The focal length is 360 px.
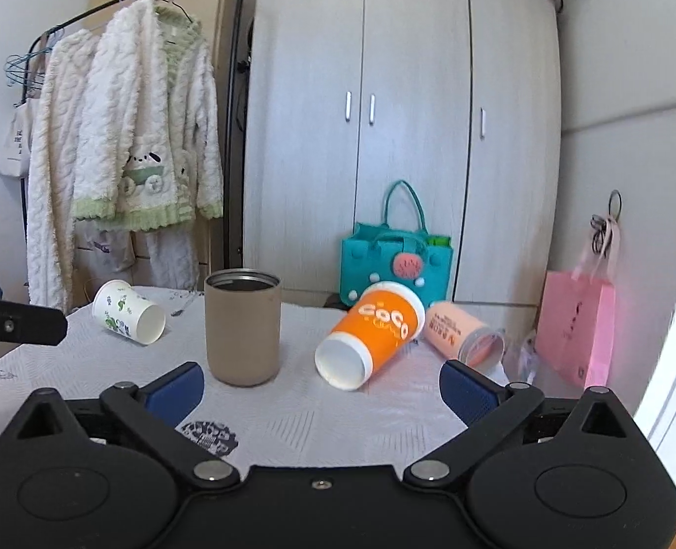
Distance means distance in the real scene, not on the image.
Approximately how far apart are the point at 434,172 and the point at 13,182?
160.0 cm

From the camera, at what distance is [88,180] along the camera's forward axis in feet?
2.163

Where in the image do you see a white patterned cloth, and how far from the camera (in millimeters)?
(306, 421), 301 millimeters

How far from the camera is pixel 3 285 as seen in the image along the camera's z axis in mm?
999

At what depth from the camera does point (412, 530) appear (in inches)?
1.65

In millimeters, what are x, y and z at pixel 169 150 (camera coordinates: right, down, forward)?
(-421, -317, 819)

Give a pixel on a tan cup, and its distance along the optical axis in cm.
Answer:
[242, 328], 31.9 cm

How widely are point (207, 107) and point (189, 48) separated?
198 mm

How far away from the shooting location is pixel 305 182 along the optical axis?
3.581ft

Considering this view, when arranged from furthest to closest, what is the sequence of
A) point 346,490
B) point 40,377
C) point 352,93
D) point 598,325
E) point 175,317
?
point 352,93
point 598,325
point 175,317
point 40,377
point 346,490

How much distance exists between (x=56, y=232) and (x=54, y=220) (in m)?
0.033

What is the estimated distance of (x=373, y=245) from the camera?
0.932 meters

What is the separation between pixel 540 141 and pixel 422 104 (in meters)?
0.423

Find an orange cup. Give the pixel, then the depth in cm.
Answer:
[370,333], 36.0 cm

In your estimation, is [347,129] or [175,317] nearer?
[175,317]

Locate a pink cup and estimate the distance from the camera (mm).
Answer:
(462,335), 391 mm

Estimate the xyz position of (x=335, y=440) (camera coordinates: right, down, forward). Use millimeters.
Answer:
(-1, 136, 280)

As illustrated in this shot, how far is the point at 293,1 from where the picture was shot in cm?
92.5

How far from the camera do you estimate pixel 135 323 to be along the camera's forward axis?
36.9 cm

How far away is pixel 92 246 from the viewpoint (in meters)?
1.237

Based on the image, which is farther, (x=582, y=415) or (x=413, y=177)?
(x=413, y=177)
